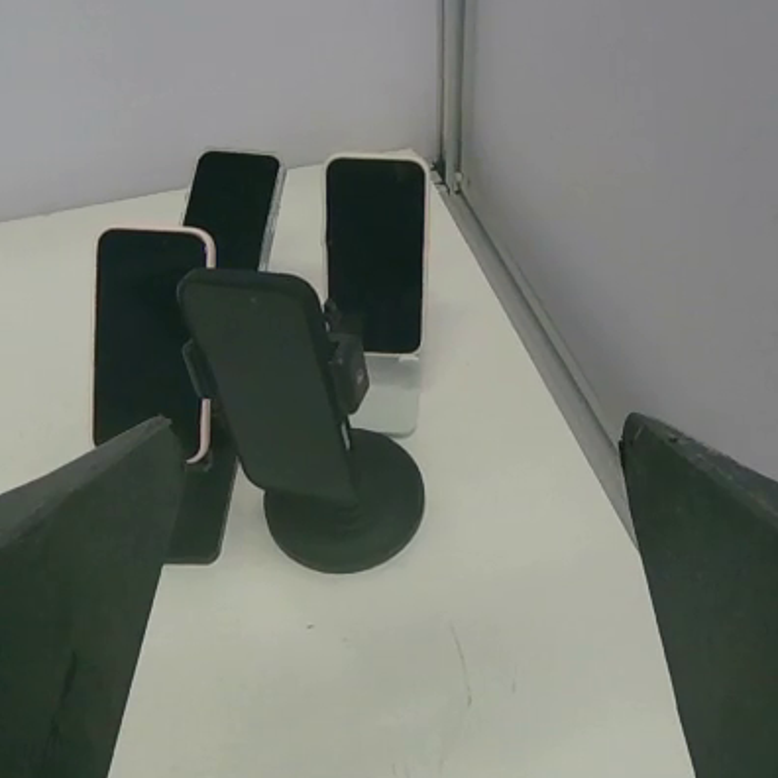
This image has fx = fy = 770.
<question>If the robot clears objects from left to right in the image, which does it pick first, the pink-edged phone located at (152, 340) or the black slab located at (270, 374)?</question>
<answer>the pink-edged phone</answer>
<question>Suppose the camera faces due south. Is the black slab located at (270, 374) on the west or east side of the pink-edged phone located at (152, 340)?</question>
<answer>west</answer>
